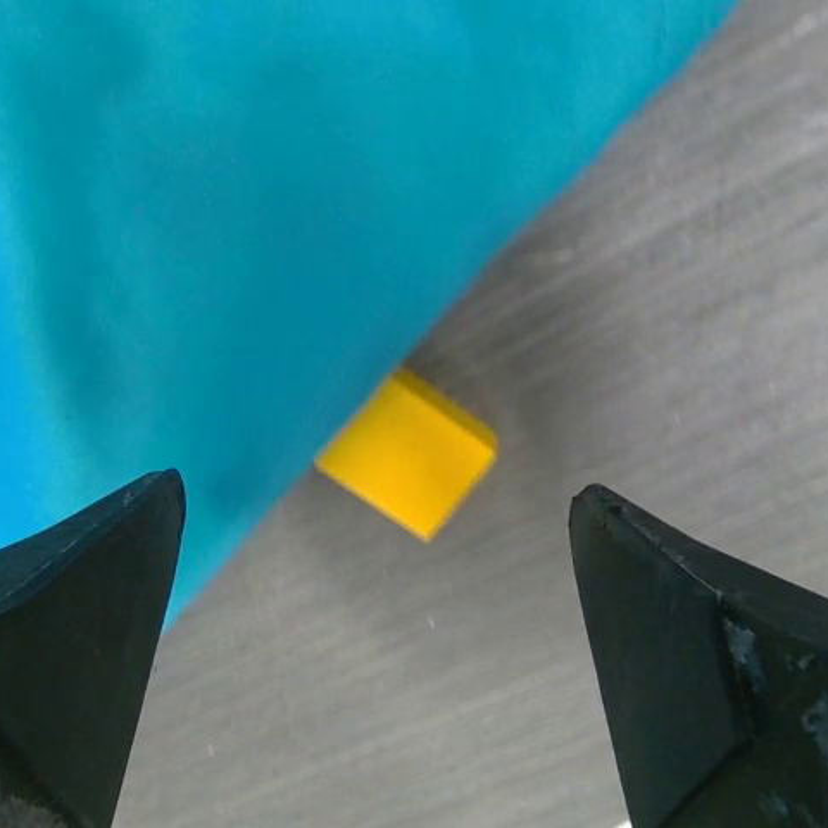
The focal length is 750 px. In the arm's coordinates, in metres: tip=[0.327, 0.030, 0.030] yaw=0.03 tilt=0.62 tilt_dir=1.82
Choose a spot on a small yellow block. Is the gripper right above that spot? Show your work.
Small yellow block: pixel (407, 452)
Going straight down, the gripper lands at: (377, 489)
Error right in the image ≈ 0.006 m
Error up in the image ≈ 0.008 m
Image right, in the arm's axes = (cos(yaw), sin(yaw)) = (cos(0.03), sin(0.03)) = (1.000, 0.030)
Image up, in the arm's axes = (-sin(yaw), cos(yaw)) = (-0.030, 1.000)
Move = error right * image right + error up * image up = 0.006 * (1.000, 0.030) + 0.008 * (-0.030, 1.000) = (0.006, 0.008) m
Goal = tip + move = (0.327, 0.030) + (0.006, 0.008) = (0.333, 0.038) m
Length of the move = sqrt(0.006^2 + 0.008^2) = 0.010 m
Lined up (within 0.02 m)? 0.010 < 0.02, so yes
